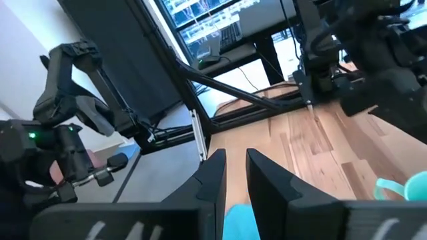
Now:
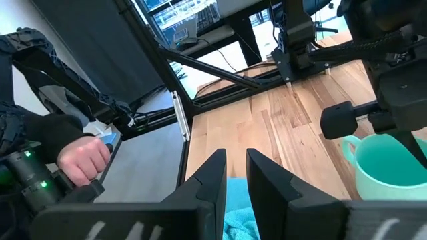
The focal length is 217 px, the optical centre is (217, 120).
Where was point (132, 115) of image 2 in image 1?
[152, 130]
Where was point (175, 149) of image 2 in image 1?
[192, 167]
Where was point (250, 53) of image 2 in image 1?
[272, 71]
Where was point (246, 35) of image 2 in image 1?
[268, 53]
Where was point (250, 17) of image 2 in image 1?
[273, 35]
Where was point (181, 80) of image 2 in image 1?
[202, 96]
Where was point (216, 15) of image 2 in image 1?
[239, 34]
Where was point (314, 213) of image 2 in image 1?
on the gripper
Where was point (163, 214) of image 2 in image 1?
on the gripper
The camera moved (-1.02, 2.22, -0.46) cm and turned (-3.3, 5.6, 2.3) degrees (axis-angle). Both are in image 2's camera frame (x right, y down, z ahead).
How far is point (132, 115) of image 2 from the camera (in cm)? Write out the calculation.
In image 1: (152, 130)
Lens distortion: small
With the camera's turn undone = (152, 130) rotated by (3.3, -5.6, -2.3) degrees = (128, 121)
Shift in y = 121 - 115 = 6 px, too small to triangulate
Estimated depth ≈ 78.4 cm
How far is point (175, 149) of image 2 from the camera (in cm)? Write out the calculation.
In image 1: (192, 167)
Lens distortion: small
With the camera's turn undone = (192, 167) rotated by (3.3, -5.6, -2.3) degrees = (172, 156)
Shift in y = 156 - 149 = 7 px, too small to triangulate
Estimated depth ≈ 62.4 cm
